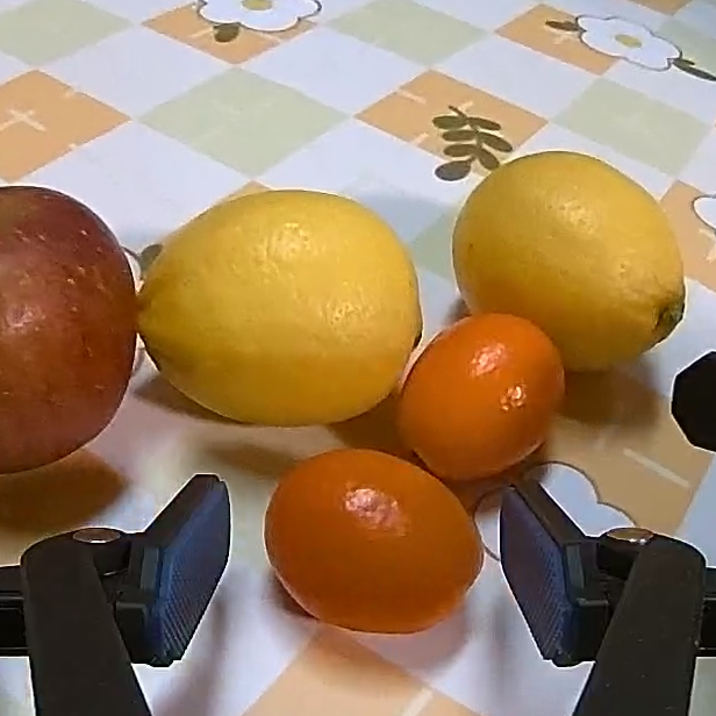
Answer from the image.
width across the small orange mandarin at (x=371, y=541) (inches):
1.5
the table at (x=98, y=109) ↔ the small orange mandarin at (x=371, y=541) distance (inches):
8.4
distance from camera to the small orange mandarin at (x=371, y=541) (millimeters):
141
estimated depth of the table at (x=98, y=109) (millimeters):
298
